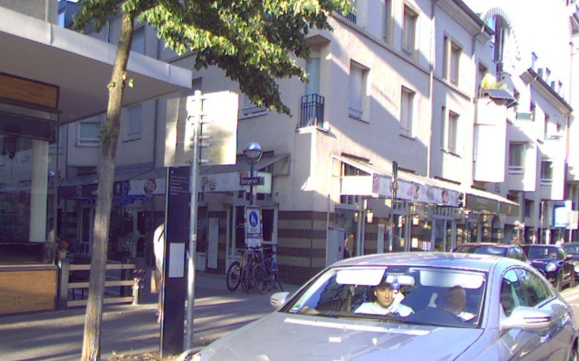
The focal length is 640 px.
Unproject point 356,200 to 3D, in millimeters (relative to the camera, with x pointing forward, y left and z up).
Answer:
(20555, -1998, -627)

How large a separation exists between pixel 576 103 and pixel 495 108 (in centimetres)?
2017

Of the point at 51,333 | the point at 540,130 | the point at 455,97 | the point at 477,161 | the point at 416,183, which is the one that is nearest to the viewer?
the point at 51,333

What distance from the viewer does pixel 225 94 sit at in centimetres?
681

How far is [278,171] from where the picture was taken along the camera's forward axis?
18749 mm

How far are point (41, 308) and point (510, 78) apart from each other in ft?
101

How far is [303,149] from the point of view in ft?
59.8

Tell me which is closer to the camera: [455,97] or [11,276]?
[11,276]

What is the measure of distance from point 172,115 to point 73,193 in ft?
66.8

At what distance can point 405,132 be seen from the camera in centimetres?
2331

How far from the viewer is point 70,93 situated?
36.0 ft

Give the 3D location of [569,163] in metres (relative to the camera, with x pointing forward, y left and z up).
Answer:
(49.18, -18.99, 0.99)

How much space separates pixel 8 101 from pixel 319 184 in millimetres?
10093

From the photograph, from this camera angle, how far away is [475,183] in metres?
31.0

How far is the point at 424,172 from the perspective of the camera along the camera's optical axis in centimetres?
2453

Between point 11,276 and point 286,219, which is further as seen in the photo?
point 286,219

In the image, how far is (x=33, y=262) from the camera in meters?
9.56

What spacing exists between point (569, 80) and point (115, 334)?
47.6 m

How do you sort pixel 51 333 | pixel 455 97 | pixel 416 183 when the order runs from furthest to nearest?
pixel 455 97 > pixel 416 183 > pixel 51 333

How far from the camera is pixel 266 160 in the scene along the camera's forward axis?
19594mm

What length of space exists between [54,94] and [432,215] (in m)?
18.1

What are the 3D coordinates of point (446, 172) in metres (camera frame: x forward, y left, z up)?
(27.03, -6.05, 0.25)

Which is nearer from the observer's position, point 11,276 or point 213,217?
point 11,276
